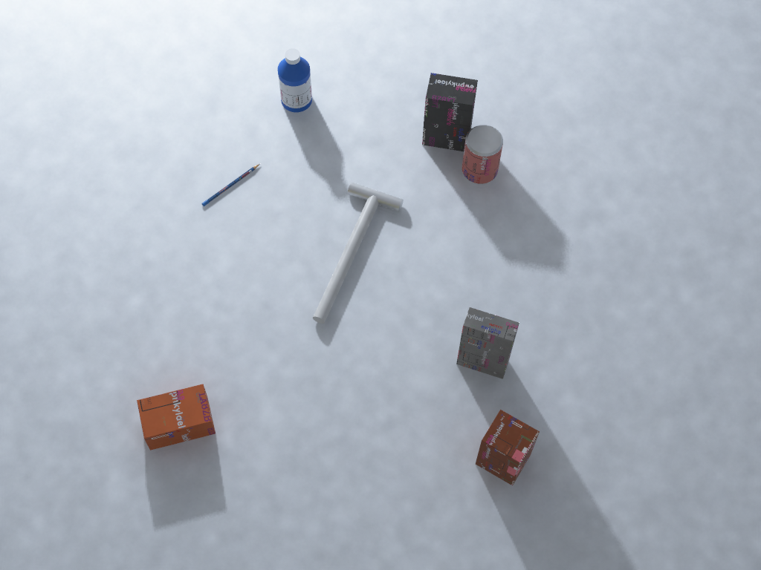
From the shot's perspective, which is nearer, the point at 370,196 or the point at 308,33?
the point at 370,196

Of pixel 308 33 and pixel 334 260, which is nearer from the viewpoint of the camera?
pixel 334 260

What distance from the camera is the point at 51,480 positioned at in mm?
2062

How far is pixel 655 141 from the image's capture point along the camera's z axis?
2.40 m

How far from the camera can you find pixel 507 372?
2.17 meters

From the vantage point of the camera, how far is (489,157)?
226.2 centimetres

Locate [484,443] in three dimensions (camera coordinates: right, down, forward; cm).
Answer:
(17.7, 27.0, 197.2)

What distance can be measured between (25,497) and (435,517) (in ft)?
2.38

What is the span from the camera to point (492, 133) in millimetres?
2275

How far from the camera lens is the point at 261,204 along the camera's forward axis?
91.53 inches

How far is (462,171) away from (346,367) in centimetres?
48.9

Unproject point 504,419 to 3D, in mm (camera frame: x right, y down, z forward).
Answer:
(212, 232, 1986)

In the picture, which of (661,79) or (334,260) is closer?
(334,260)

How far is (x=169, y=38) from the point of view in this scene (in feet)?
8.24

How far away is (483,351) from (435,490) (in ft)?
0.86

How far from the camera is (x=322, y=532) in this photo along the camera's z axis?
2.02 metres

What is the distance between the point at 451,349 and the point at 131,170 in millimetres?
754
